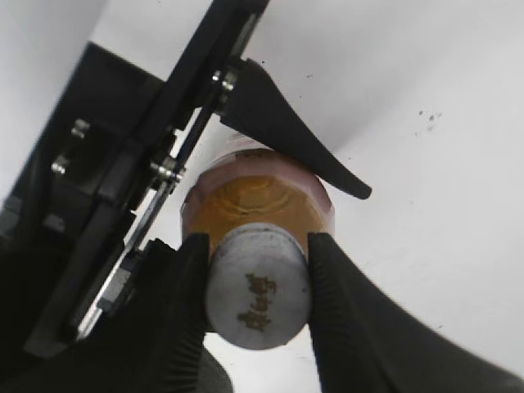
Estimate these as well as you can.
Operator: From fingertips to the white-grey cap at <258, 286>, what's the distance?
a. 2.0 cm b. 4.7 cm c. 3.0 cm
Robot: a
